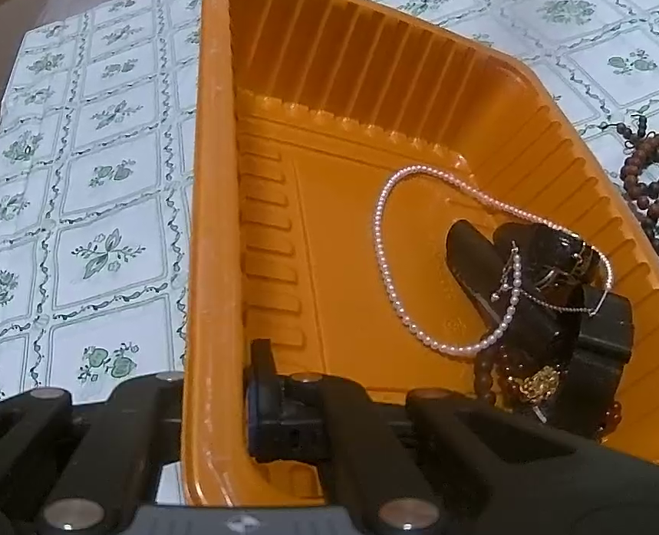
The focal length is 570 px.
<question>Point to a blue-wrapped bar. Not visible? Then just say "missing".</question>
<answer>missing</answer>
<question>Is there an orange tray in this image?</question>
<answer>yes</answer>
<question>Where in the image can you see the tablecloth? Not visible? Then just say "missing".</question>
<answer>(104, 155)</answer>
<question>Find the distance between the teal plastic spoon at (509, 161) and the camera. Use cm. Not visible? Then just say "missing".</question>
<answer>missing</answer>
